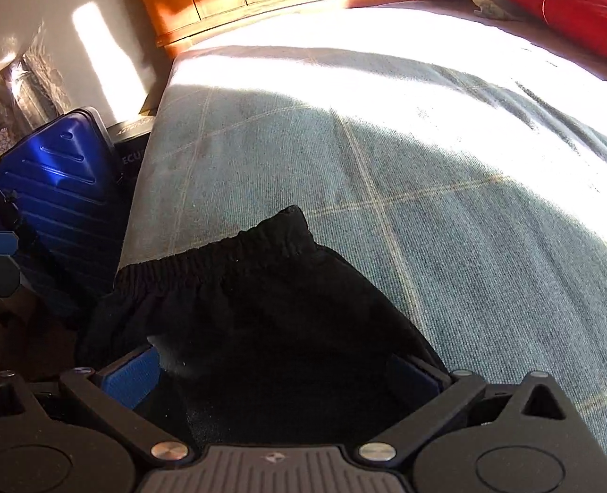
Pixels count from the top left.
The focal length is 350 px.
Camera-to-spot at pixel 447,106 range?
A. 47cm
B. 30cm
B

Am I right that the spot at pixel 456,376 is closer to the camera than the spot at pixel 366,82, or not?
A. No
B. Yes
B

Find the distance between the spot at pixel 538,177 and the camera.
A. 58cm
B. 36cm
C. 95cm
D. 22cm
D

Work out how far the spot at pixel 467,106 is from the camera's viewpoint.
A. 15cm
B. 30cm
B

Depth estimate for the spot at pixel 247,428, please.
A. 10cm
B. 14cm
B

What's the z-distance of the spot at pixel 238,331 from the camera?
A. 8cm
B. 4cm
C. 16cm
D. 33cm
C

